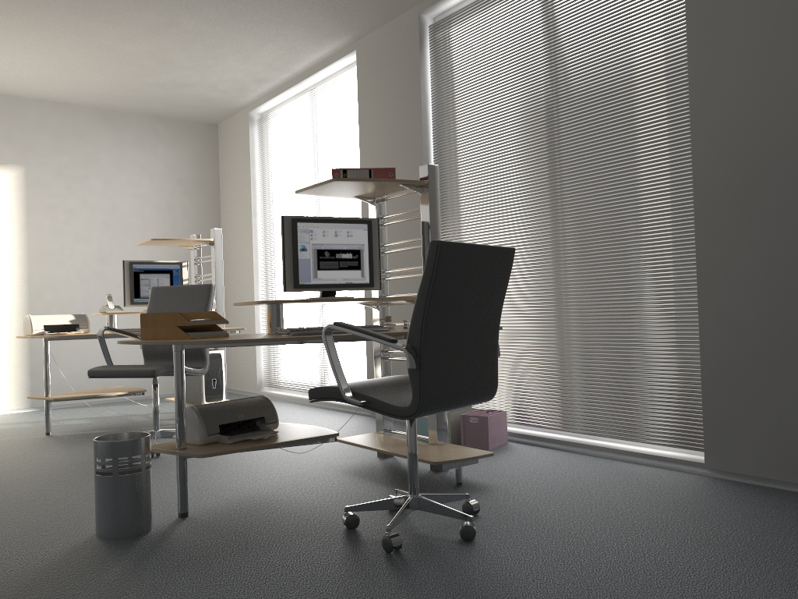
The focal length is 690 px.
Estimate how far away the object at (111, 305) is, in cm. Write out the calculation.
Endpoints: (99, 310), (123, 310)
True size ≈ 19.1 cm
Apparent size = 123 - 99 = 24 px
Depth = focal length · true size / apparent size = 690 · 19.1 / 24 = 549.1 cm
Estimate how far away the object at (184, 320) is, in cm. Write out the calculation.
Endpoints: (140, 320), (223, 316)
True size ≈ 36.5 cm
Apparent size = √((223 - 140)² + (320 - 316)²) = 83 px
Depth = focal length · true size / apparent size = 690 · 36.5 / 83 = 303.4 cm
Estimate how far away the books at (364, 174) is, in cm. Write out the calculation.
Endpoints: (331, 174), (395, 172)
True size ≈ 33.4 cm
Apparent size = √((395 - 331)² + (174 - 172)²) = 64 px
Depth = focal length · true size / apparent size = 690 · 33.4 / 64 = 360.1 cm
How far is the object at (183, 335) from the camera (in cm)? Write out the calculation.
Endpoints: (140, 334), (227, 331)
True size ≈ 38.2 cm
Apparent size = √((227 - 140)² + (334 - 331)²) = 87 px
Depth = focal length · true size / apparent size = 690 · 38.2 / 87 = 303.0 cm
